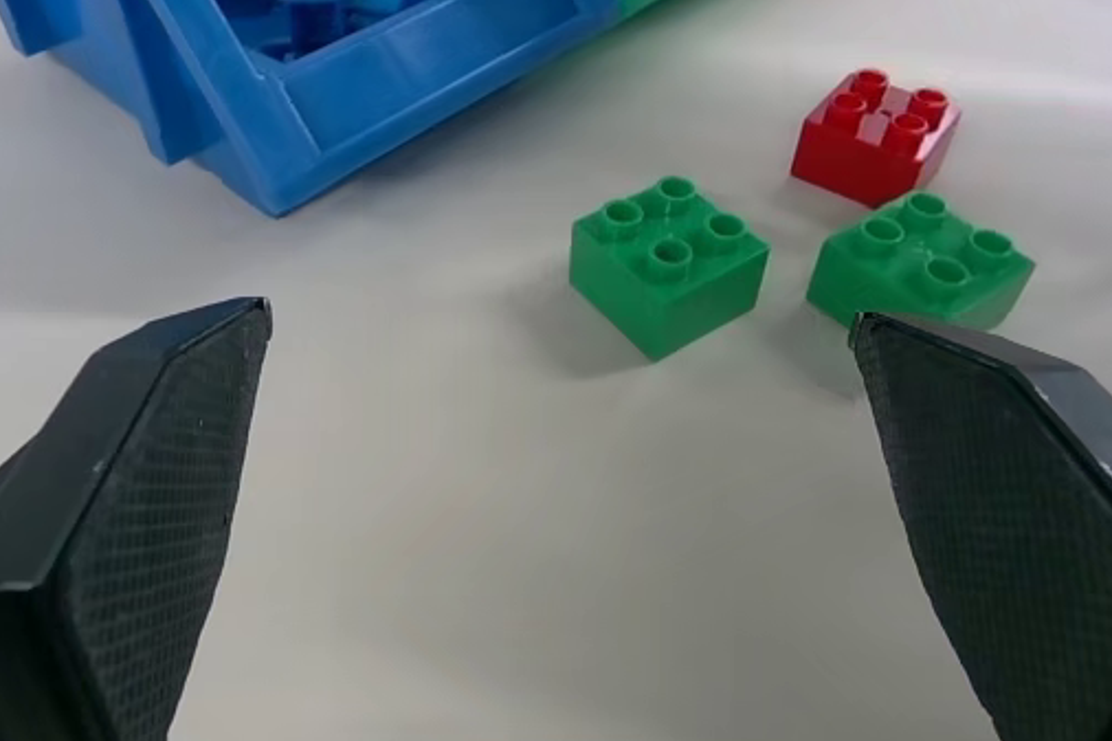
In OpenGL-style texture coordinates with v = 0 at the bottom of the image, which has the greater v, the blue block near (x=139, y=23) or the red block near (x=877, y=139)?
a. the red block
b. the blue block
b
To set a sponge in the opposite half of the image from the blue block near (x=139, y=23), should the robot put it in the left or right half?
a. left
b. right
b
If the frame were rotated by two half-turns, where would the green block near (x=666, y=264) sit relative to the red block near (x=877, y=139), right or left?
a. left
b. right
a
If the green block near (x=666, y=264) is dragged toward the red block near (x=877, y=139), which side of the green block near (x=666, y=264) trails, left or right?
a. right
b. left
b
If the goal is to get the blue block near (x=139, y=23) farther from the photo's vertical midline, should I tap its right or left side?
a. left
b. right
b
